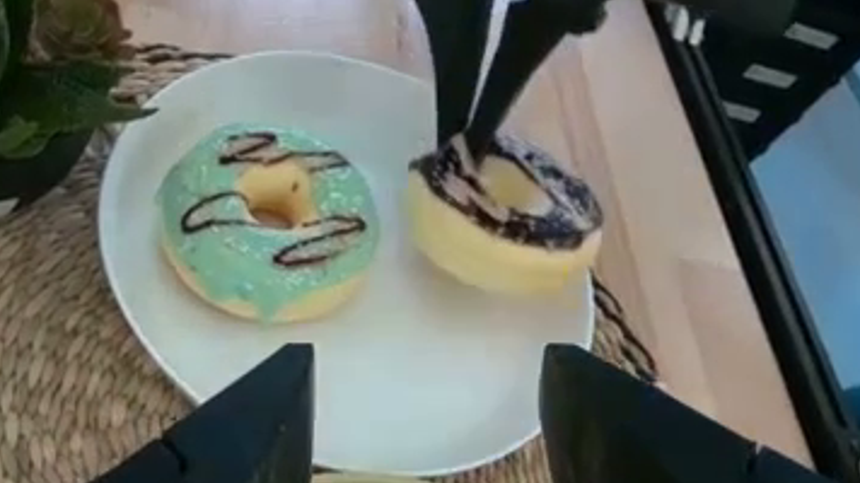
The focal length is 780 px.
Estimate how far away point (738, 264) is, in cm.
41.1
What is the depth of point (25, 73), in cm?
22.8
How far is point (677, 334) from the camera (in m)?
0.365
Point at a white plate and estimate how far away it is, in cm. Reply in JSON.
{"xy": [431, 346], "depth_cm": 30.9}
